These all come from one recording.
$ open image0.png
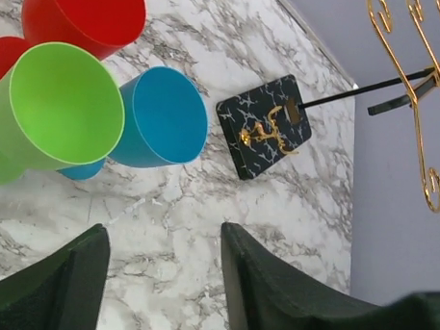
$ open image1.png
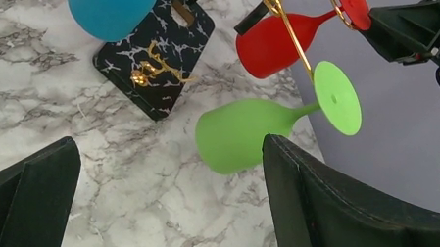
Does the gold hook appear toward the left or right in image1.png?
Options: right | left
left
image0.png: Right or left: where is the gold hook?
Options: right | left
right
